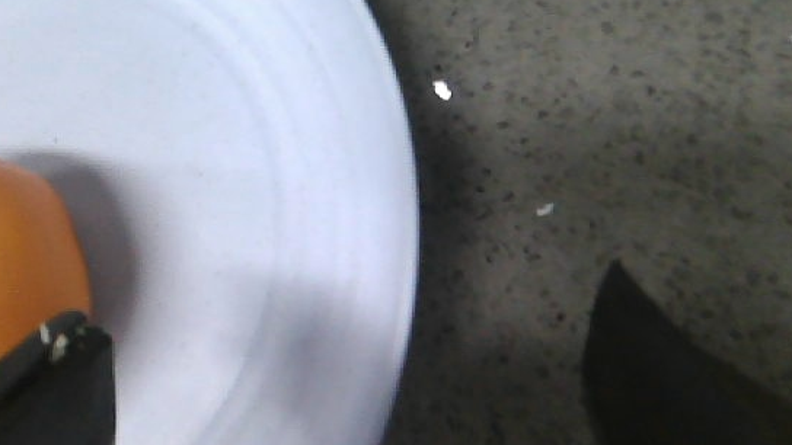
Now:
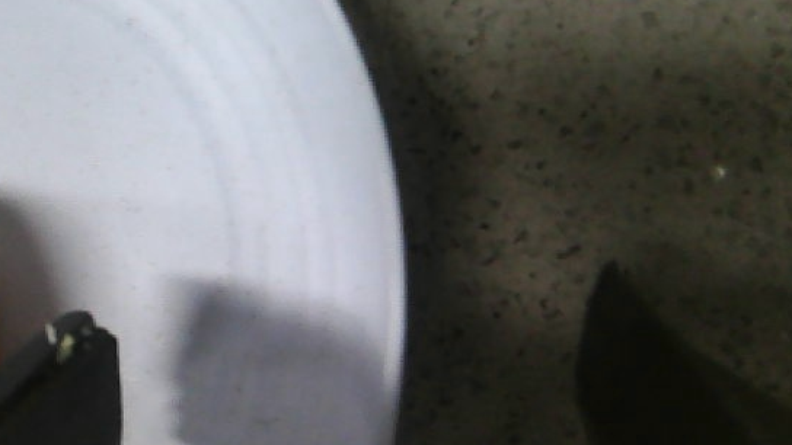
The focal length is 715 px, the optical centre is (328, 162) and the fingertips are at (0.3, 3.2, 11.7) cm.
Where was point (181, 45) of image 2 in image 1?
[235, 45]
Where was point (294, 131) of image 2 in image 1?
[330, 113]
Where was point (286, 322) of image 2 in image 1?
[317, 287]
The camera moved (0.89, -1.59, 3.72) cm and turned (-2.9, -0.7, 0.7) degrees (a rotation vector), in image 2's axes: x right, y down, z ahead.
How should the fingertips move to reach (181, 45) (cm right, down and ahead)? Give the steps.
Match in image 1: (235, 45)
Lens distortion: small
With the camera's turn undone = (235, 45) rotated by (2.9, 0.7, -0.7) degrees = (241, 9)
Shift in x = 241 - 181 = 60 px
Pixels from centre = 241 - 328 = -87 px
Depth = (focal length · move right - pixels from centre · move ahead) / shift = (715 · 0.89 - (-87) · 3.72) / 60 = (636.35 - (-323.64)) / 60 = 959.99 / 60 = 16.0 cm
Right of the camera = (x - centre x) · depth / focal length = (181 - 328) · 16.0 / 715 = -3.3 cm
Down from the camera = (y - centre y) · depth / focal length = (45 - 162) · 16.0 / 715 = -2.6 cm
From the fingertips = (right, down, depth) - fingertips = (-3.3, -2.6, 16.0) - (0.3, 3.2, 11.7) = (-3.6, -5.8, 4.3) cm
Would closing now pinch that exact spot? no
